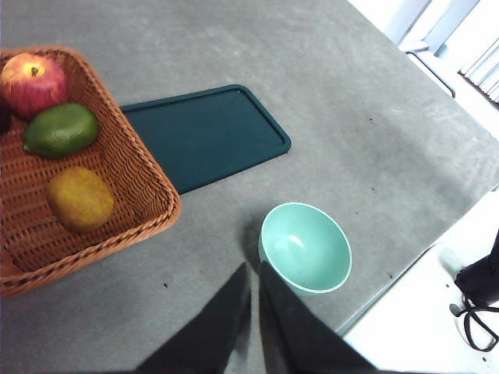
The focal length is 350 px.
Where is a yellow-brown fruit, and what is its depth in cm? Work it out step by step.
Pixel: (80, 199)
Edges: (61, 172), (100, 227)
Span in pixels = √((100 - 61)² + (227 - 172)²) = 67 px
Real span ≈ 6.8 cm
Depth = focal length × real span / span in pixels = 350 × 6.8 / 67 = 35.5 cm
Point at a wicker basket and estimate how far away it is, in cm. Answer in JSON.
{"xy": [149, 183], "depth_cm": 40.2}
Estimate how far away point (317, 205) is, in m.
0.550
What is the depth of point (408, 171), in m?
0.686
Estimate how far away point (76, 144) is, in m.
0.409
